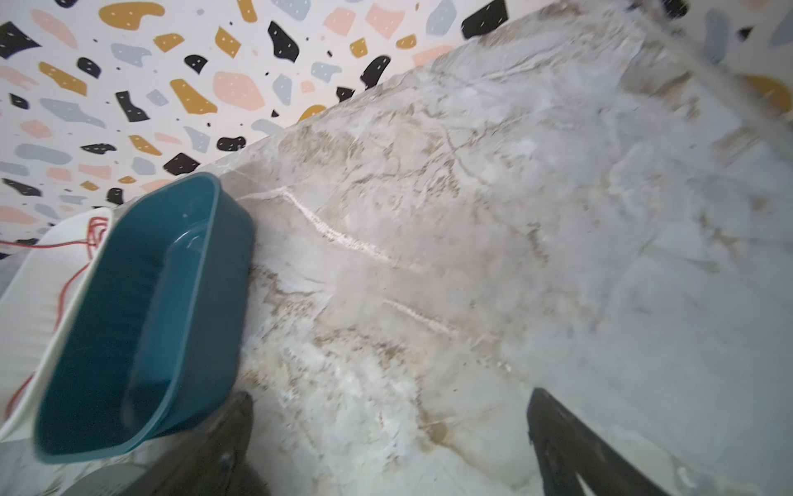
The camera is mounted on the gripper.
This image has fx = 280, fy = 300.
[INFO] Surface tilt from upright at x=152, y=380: 85°
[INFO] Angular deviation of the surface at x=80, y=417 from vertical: 3°
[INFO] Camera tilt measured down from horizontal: 59°
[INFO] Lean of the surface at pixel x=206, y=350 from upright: 3°
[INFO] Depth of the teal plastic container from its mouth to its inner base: 2.4 inches
